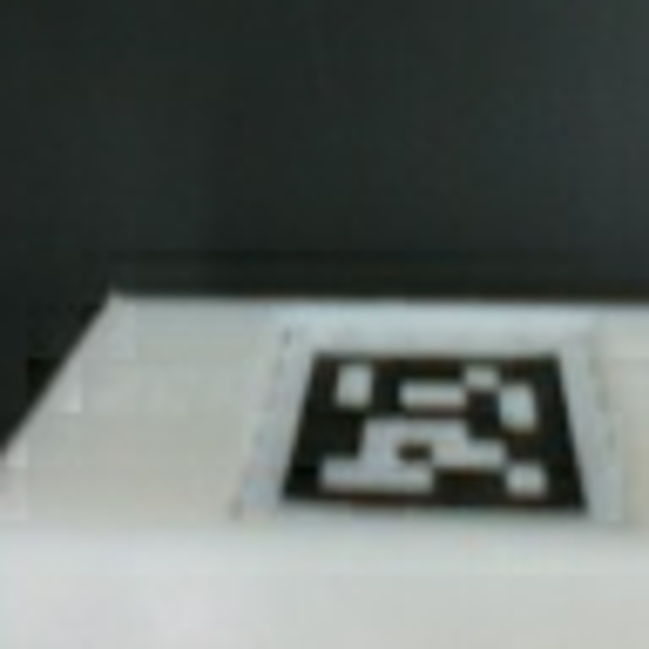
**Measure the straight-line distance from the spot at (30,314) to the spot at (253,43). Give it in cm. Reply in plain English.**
Just about 2.8 centimetres.

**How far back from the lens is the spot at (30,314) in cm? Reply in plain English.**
Around 11.1 centimetres.

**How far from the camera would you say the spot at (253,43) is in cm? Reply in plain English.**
10.5 centimetres, roughly.

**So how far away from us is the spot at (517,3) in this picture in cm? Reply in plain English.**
I'd estimate 10.1 centimetres.

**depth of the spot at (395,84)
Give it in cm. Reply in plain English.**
10.4 centimetres, roughly.

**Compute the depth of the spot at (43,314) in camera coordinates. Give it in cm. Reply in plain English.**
The spot at (43,314) sits about 11.1 centimetres away.

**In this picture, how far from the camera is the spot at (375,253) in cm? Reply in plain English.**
Maybe 10.6 centimetres.

